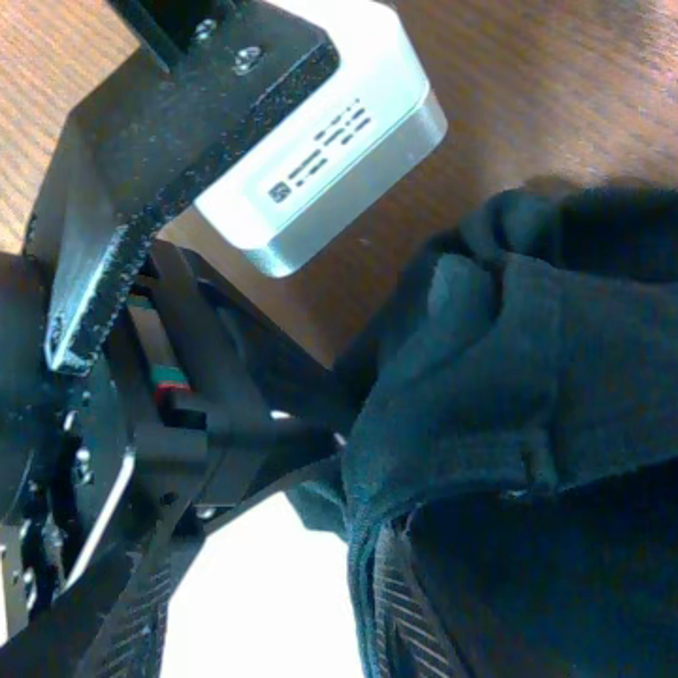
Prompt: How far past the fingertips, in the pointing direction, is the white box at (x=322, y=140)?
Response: 1.1 in

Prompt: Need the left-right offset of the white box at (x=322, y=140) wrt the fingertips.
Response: 0.3 in right

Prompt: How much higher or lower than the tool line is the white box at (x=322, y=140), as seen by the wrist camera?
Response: 2.3 in up

